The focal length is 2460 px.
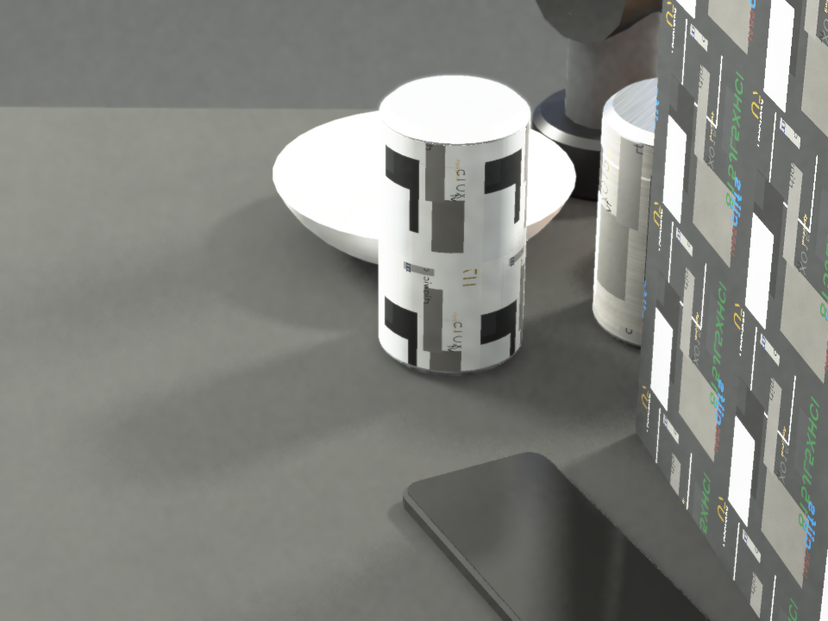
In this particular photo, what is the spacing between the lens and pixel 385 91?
303.0cm

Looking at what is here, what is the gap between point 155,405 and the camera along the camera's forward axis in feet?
3.56

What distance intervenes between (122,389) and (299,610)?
185mm

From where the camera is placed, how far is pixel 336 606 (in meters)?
0.96

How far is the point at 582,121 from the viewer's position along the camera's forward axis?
125.9 cm

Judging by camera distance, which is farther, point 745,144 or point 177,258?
point 177,258

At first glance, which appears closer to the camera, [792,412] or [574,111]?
[792,412]

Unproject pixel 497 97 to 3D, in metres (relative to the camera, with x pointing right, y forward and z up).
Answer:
(0.037, 1.079, 0.093)

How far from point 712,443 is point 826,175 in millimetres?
173

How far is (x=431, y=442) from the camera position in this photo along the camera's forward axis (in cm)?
106.1

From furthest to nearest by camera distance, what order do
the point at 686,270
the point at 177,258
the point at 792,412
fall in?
the point at 177,258
the point at 686,270
the point at 792,412

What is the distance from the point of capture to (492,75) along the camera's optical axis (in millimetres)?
3076

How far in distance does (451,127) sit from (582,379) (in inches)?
5.38

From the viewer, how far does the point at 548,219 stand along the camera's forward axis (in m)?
1.18

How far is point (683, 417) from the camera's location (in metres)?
1.01

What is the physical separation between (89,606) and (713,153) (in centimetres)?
29.8

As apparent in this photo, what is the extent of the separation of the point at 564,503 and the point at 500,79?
209.2cm

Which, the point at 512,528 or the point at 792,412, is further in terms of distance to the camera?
the point at 512,528

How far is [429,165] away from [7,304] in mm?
234

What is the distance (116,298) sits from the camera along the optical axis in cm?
116.9

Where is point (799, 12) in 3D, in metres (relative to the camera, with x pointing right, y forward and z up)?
(0.132, 0.842, 0.102)

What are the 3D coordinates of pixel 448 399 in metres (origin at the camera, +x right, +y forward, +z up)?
(0.015, 1.092, -0.040)

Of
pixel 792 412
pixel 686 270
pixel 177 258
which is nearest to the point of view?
pixel 792 412
